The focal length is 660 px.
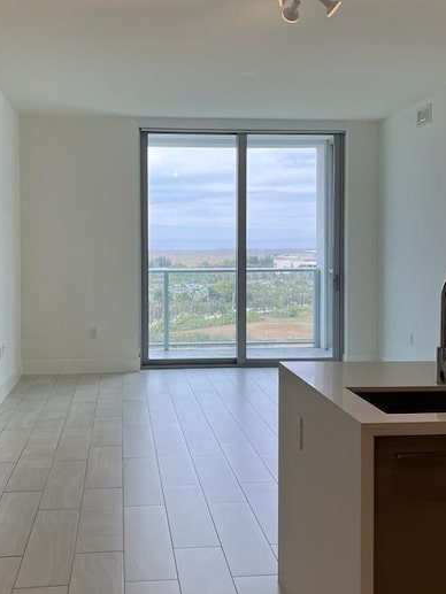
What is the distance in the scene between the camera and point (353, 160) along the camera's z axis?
7.52 metres

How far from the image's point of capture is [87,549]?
9.86 feet

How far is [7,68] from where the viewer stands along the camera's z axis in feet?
16.5

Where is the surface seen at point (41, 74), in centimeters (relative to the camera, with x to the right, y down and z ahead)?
(-147, -181, 522)

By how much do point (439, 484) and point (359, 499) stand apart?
0.25m

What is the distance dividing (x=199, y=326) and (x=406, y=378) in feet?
17.5

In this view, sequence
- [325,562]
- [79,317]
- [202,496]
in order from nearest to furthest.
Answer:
[325,562] < [202,496] < [79,317]

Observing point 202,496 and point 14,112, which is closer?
point 202,496

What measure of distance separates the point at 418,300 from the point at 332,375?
14.6ft

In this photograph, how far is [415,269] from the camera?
6.63 m

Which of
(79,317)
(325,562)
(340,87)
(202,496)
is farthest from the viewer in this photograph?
(79,317)

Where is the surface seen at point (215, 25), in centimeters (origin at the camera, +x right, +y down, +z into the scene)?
(-5, -169, 404)

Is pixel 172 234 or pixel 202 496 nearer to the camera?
pixel 202 496

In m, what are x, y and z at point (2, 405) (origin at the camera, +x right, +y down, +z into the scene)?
(-1.92, 0.94, 5.71)

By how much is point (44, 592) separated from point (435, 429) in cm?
171

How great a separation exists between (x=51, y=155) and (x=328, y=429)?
226 inches

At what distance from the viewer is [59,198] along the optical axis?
23.2 feet

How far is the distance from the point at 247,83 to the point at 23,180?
9.20 ft

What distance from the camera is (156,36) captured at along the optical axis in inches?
166

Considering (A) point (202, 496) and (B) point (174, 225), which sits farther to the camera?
(B) point (174, 225)

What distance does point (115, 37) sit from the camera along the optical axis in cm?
423

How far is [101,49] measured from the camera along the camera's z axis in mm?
4540

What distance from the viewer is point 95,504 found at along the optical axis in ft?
11.6
